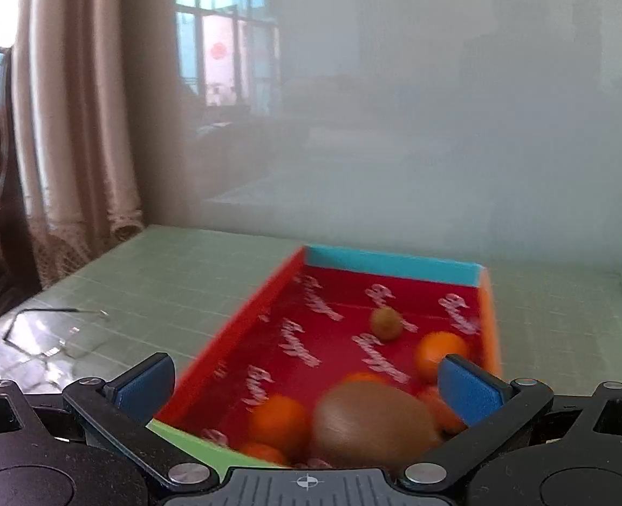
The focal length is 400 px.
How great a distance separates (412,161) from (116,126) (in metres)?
0.451

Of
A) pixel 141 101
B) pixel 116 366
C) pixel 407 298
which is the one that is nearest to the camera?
pixel 116 366

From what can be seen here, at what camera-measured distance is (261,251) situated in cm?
51.3

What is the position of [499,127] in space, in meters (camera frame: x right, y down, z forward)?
(0.230, -0.154, 0.438)

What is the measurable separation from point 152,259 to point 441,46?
452 mm

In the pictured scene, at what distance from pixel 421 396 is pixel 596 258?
0.369 m

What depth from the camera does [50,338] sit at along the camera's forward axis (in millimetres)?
322

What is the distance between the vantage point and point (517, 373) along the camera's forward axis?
0.278m

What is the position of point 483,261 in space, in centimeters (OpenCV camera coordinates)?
(21.3, 1.0, 46.8)

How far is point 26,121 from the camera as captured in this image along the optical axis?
504 millimetres

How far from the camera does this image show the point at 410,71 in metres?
0.454

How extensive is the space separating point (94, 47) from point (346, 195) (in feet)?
1.506

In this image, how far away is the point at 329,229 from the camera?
56.9 centimetres

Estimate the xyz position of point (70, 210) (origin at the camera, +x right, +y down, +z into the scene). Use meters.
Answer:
(-0.386, -0.070, 0.565)

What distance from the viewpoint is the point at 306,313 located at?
370mm

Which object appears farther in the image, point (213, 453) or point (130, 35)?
point (130, 35)

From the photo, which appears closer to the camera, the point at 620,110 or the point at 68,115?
the point at 620,110

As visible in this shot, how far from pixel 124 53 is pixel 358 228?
50.1 centimetres

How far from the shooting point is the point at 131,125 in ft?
2.078

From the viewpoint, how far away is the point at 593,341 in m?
0.302

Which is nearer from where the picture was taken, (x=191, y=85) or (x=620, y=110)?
(x=620, y=110)

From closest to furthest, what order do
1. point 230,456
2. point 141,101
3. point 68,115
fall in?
point 230,456, point 68,115, point 141,101

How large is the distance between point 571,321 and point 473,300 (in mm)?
116
